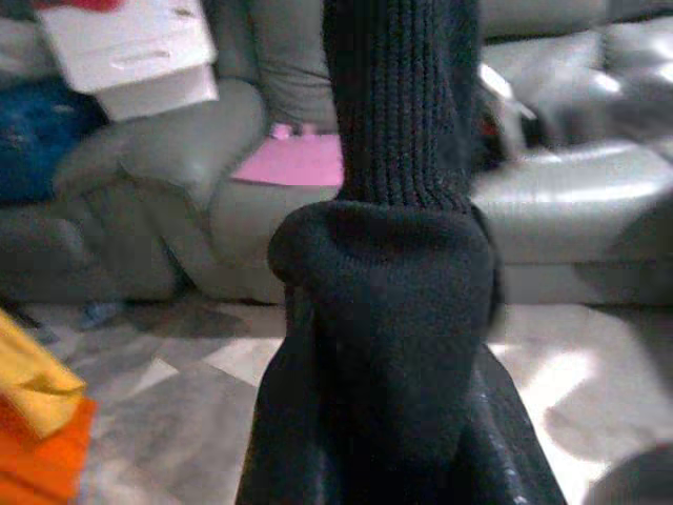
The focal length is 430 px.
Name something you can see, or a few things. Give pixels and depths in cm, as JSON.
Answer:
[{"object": "ribbed black knit cuff", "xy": [406, 104], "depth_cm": 6.3}]

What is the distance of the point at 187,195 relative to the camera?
99.2 cm

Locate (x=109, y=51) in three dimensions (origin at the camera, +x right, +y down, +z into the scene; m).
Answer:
(-0.559, -0.494, 1.031)

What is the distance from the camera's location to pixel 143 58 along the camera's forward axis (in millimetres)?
1059

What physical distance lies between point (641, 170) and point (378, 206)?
1149 mm

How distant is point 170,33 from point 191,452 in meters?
1.028

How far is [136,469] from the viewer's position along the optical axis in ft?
3.179

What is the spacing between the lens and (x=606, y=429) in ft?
3.066

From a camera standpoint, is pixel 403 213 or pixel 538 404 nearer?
pixel 403 213

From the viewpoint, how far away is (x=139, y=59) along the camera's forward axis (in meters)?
1.057

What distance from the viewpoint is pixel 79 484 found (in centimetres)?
96.7

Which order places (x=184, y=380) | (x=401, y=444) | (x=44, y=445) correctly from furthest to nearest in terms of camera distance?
(x=184, y=380) > (x=44, y=445) > (x=401, y=444)

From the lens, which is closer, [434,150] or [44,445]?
[434,150]

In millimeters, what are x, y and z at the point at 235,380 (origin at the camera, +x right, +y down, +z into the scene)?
(-271, 334, 1111)

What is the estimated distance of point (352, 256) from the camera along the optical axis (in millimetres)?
62

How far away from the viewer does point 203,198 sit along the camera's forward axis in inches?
39.60

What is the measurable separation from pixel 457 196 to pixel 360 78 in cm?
2.3

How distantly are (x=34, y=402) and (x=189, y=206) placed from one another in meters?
0.506
